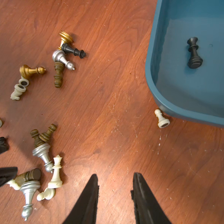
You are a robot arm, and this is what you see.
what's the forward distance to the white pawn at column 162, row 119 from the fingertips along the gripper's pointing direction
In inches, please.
Approx. 3.3 inches.
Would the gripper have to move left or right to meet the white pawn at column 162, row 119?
Right, no doubt.
